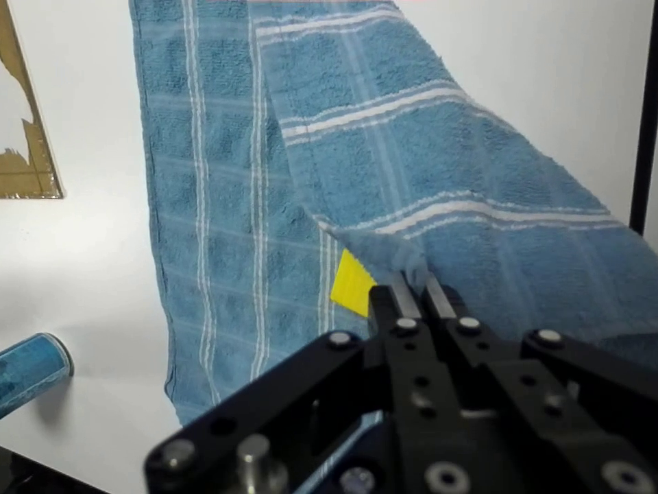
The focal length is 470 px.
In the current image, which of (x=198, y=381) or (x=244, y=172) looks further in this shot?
(x=198, y=381)

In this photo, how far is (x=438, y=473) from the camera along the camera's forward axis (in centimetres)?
7.1

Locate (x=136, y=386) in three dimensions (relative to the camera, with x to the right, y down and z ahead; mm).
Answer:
(-212, 154, 514)

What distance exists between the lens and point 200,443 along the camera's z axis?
3.31 inches

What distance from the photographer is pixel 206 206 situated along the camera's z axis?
1.255ft

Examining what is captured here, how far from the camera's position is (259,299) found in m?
0.39

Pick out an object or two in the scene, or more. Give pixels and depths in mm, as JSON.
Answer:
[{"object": "torn cardboard sheet", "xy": [3, 180], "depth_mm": 493}, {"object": "blue towel", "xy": [195, 171], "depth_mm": 377}, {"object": "yellow block", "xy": [351, 284], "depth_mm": 285}]

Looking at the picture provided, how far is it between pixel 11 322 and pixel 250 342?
0.39 m

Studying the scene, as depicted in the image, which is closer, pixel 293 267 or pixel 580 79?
pixel 580 79

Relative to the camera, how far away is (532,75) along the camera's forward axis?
9.93 inches

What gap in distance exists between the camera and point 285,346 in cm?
38.9

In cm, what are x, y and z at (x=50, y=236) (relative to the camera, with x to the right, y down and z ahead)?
(-29.6, -1.1, 49.2)

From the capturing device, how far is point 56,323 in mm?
543

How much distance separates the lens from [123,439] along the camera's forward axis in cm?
56.2

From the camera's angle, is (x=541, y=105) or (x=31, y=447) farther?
(x=31, y=447)

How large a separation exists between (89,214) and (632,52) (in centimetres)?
44.5

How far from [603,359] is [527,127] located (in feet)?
0.60

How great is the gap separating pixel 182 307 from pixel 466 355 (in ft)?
1.18
